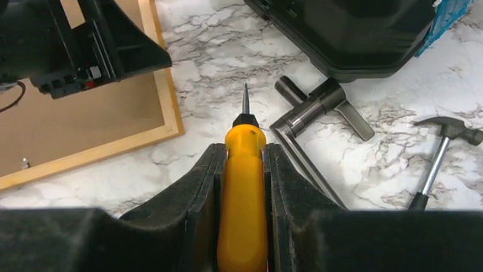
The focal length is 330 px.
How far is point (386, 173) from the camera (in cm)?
35.6
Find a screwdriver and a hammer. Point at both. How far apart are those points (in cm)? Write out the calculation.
Screwdriver: pixel (241, 254), depth ≈ 9.3 cm
Hammer: pixel (454, 129), depth ≈ 33.9 cm
Difference across the image ≈ 20.7 cm
Depth difference = 33.9 - 9.3 = 24.6 cm
Total distance = √(difference across the image² + depth difference²) = √(20.7² + 24.6²) = 32.2 cm
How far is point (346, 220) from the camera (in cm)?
3.6
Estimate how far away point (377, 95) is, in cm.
37.1
